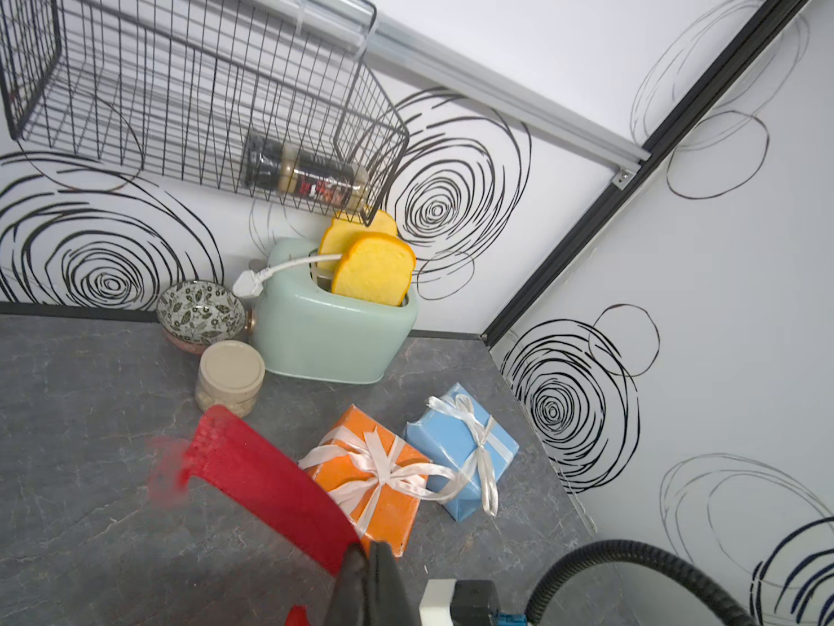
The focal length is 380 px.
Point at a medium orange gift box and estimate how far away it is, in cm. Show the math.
Position in the image: (371, 471)
Edge pixels: (326, 434), (415, 515)
Size in pixels = sqrt((415 - 326)^2 + (515 - 434)^2) = 120 px
Real size ≈ 13.7 cm
Distance = focal length * real size / size in pixels = 380 * 13.7 / 120 = 43.4 cm
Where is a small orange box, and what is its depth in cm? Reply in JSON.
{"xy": [397, 506], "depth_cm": 44.3}
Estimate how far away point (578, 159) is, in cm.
61.4
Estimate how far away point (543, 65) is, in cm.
48.3
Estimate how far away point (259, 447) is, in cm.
9.1
